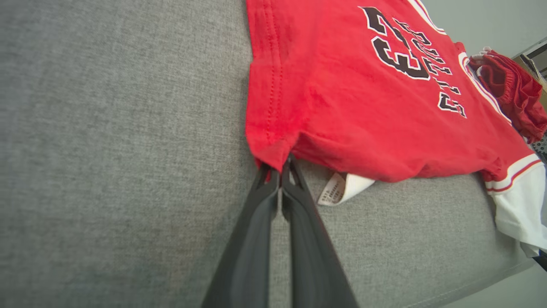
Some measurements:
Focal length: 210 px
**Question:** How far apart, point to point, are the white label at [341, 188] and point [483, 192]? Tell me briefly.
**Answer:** Straight-line distance, the white label at [341, 188] to point [483, 192]: 204 mm.

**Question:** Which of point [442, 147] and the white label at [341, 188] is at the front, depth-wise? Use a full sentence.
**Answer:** Between point [442, 147] and the white label at [341, 188], the one more in the foreground is the white label at [341, 188].

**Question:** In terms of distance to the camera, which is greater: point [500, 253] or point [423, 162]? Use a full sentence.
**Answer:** Of point [500, 253] and point [423, 162], the one farther from the camera is point [500, 253].

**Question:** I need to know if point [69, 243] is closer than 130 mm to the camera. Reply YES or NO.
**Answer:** YES

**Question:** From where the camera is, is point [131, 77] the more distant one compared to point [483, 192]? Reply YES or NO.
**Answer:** NO

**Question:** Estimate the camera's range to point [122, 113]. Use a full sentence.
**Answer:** The image puts point [122, 113] at a depth of 88 mm.

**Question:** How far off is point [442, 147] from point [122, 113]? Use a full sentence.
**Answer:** The Euclidean distance from point [122, 113] to point [442, 147] measures 233 mm.

